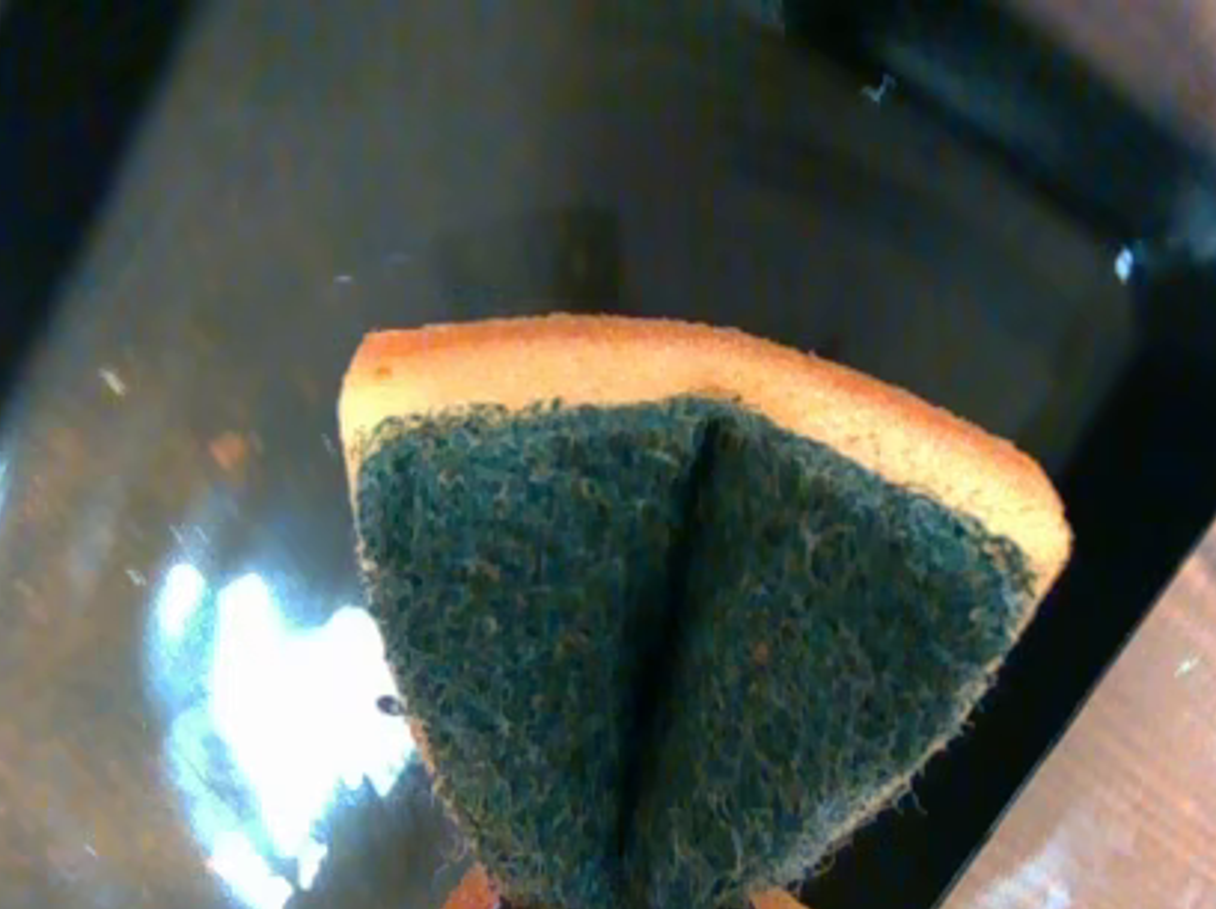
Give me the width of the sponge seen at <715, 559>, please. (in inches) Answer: 1.9 inches
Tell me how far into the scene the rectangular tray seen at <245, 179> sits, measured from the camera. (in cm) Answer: 16.4 centimeters
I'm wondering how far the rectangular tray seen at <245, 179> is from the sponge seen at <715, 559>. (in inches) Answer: 5.2 inches
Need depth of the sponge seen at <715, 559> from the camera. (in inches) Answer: 2.9 inches
